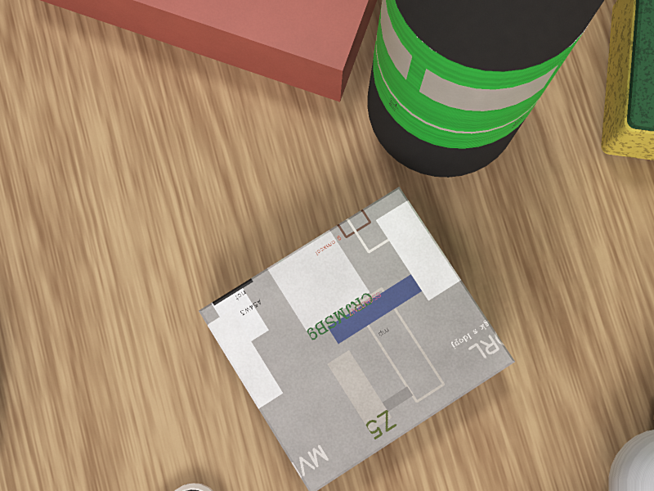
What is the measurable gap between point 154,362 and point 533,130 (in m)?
0.17

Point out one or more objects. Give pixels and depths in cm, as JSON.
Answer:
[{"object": "box", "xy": [356, 339], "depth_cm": 35.1}]

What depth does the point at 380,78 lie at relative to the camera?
1.123 ft

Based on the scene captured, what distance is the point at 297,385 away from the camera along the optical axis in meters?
0.35

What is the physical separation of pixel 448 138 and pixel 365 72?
7.0 cm

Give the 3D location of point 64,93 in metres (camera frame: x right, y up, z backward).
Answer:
(-0.102, 0.059, -0.396)

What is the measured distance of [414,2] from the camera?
266mm

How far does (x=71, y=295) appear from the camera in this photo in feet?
1.25

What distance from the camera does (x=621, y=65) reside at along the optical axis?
1.239ft

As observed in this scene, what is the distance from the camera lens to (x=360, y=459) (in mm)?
343

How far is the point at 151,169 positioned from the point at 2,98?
6.5 centimetres

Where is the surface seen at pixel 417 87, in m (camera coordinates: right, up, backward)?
(0.028, 0.048, -0.312)

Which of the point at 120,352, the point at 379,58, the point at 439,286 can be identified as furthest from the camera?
the point at 120,352

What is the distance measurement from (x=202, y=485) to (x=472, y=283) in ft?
0.41

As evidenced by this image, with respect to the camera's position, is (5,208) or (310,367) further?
(5,208)

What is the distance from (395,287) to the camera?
35.5 centimetres

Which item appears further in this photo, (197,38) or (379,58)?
(197,38)

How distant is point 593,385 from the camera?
14.87 inches
